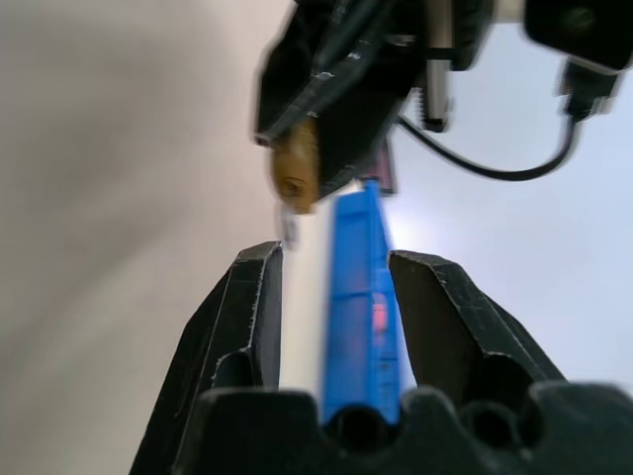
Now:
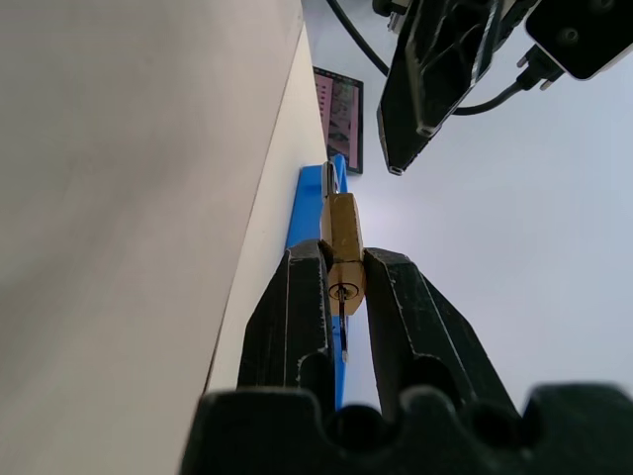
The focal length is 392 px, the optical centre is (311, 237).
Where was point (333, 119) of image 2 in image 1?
hidden
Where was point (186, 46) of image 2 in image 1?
[208, 119]
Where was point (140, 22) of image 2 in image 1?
[164, 110]
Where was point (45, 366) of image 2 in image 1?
[102, 446]
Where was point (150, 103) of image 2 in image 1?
[180, 180]
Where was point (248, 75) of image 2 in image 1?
hidden
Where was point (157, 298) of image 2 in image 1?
hidden
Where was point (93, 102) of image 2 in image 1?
[127, 192]
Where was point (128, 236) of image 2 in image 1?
[169, 307]
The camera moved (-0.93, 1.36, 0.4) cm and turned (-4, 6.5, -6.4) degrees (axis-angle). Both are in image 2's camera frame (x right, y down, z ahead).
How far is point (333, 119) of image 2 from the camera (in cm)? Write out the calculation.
Match in image 1: hidden, so can't triangulate
Depth ≈ 90.3 cm
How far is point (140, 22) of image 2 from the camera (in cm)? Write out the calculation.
Match in image 1: (164, 110)
Lens distortion: small
Without the rotation = (164, 110) rotated by (4, -6.5, 6.4) degrees = (124, 52)
Shift in y = 52 − 22 = 30 px
Pixels from centre = 52 − 237 = -185 px
Depth = (focal length × move down − pixels from centre × move ahead) / shift = (392 × 1.36 − (-185) × 0.4) / 30 = (533.12 − (-74)) / 30 = 607.12 / 30 = 20.2 cm
